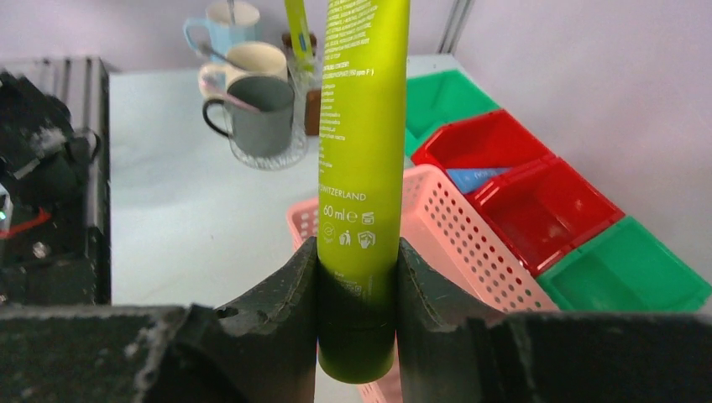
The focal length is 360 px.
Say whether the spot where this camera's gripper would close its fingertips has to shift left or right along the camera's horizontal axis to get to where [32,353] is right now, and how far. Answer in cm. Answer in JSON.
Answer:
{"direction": "left", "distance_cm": 2.9}

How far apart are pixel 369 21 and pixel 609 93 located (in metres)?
0.630

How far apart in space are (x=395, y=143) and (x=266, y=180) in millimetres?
436

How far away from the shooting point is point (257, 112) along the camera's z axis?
460 mm

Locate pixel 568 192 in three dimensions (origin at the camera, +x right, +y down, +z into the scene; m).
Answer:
(0.312, -0.015, 0.533)

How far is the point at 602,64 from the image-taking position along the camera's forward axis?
1.866ft

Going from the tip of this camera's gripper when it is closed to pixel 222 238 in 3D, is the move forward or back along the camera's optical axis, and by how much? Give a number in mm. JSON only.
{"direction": "forward", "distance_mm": 295}

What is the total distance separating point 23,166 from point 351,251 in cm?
40.1

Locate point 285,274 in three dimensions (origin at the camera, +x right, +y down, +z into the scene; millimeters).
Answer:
(-20, 20, 99)

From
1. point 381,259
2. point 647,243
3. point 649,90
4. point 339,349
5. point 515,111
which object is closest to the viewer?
point 339,349

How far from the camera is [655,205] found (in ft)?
1.767

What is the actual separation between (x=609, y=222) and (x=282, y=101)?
0.478 meters

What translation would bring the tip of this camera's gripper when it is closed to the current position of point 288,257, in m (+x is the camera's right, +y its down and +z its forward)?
(-0.086, 0.050, 0.295)

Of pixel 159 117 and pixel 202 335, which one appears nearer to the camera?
pixel 202 335

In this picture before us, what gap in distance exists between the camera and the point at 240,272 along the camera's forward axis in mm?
421

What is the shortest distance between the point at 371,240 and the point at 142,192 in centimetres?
46.0

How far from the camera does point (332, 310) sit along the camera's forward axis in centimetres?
7.7

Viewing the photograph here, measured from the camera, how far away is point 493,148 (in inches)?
24.42

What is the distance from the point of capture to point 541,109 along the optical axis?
0.685 m

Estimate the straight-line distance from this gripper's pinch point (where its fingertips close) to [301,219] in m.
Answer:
0.256

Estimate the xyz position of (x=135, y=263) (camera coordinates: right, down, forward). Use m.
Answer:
(-0.253, 0.068, 0.406)

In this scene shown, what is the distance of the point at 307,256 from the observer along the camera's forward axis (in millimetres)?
116

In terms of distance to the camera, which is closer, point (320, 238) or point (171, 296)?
point (320, 238)

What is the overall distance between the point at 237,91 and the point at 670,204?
25.41 inches

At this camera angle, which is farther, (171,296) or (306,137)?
(306,137)

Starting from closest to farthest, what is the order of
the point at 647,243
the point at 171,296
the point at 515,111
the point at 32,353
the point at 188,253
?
the point at 32,353 < the point at 171,296 < the point at 188,253 < the point at 647,243 < the point at 515,111

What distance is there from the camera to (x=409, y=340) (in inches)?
1.74
